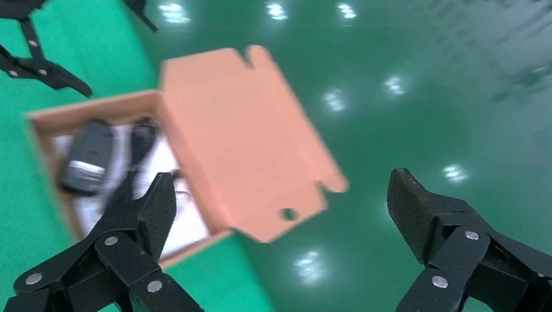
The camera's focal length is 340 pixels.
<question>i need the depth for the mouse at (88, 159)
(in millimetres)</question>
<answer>Roughly 424 millimetres.</answer>
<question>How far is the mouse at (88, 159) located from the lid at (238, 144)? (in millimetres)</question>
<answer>About 206 millimetres apart.</answer>
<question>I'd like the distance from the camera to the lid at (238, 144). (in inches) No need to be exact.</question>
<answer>It's 20 inches away.</answer>
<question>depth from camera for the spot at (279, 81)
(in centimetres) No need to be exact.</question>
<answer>That's 63 centimetres.</answer>
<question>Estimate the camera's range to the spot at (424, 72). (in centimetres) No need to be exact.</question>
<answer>It's about 83 centimetres away.</answer>
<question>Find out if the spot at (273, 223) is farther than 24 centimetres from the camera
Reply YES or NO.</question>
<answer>YES</answer>
